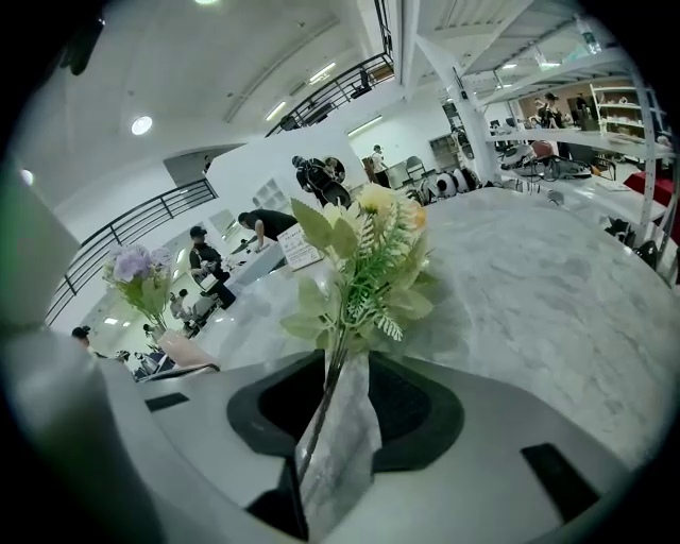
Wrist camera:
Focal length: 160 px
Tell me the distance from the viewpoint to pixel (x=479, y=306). 12 centimetres
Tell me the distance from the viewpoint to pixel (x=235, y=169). 316 centimetres
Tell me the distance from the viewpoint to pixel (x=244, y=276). 126 centimetres
